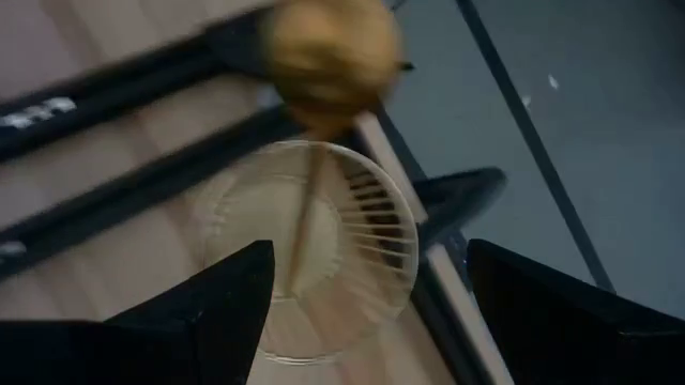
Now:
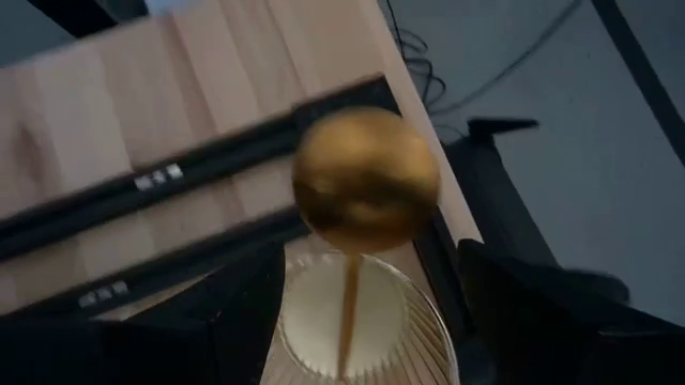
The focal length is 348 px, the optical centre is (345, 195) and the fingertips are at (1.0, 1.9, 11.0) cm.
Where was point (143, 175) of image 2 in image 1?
[17, 111]
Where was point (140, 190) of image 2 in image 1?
[18, 128]
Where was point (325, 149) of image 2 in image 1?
[296, 28]
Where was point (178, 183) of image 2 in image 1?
[71, 116]
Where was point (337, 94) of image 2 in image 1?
[245, 16]
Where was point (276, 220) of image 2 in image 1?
[196, 151]
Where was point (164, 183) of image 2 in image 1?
[51, 118]
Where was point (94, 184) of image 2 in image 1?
out of view
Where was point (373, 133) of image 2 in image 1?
[336, 15]
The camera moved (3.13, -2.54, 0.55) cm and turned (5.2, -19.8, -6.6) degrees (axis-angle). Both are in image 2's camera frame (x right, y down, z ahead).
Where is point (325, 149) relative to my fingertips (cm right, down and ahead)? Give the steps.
In image 1: (296, 28)
Lens distortion: small
Without the rotation = (296, 28) rotated by (-5.2, 19.8, 6.6) degrees = (435, 65)
Shift in x = 435 - 325 = 110 px
Pixels from centre = 435 - 345 = 90 px
Depth = (focal length * move right - pixels from centre * move ahead) / shift = (348 * 3.13 - 90 * 0.55) / 110 = (1089.24 - 49.5) / 110 = 1039.74 / 110 = 9.5 cm
Right of the camera = (x - centre x) * depth / focal length = (325 - 345) * 9.5 / 348 = -0.5 cm
Down from the camera = (y - centre y) * depth / focal length = (149 - 195) * 9.5 / 348 = -1.3 cm
Offset = (right, down, depth) - fingertips = (-0.5, -1.3, 9.5) - (1.0, 1.9, 11.0) = (-1.5, -3.2, -1.5) cm
Between the fingers? no
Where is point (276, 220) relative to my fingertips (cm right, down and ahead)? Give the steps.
In image 1: (196, 151)
Lens distortion: small
Without the rotation = (196, 151) rotated by (-5.2, 19.8, 6.6) degrees = (329, 176)
Shift in x = 329 - 276 = 53 px
Pixels from centre = 329 - 345 = -16 px
Depth = (focal length * move right - pixels from centre * move ahead) / shift = (348 * 3.13 - (-16) * 0.55) / 53 = (1089.24 - (-8.8)) / 53 = 1098.04 / 53 = 20.7 cm
Right of the camera = (x - centre x) * depth / focal length = (276 - 345) * 20.7 / 348 = -4.1 cm
Down from the camera = (y - centre y) * depth / focal length = (220 - 195) * 20.7 / 348 = 1.5 cm
Offset = (right, down, depth) - fingertips = (-4.1, 1.5, 20.7) - (1.0, 1.9, 11.0) = (-5.1, -0.4, 9.7) cm
Between the fingers? no
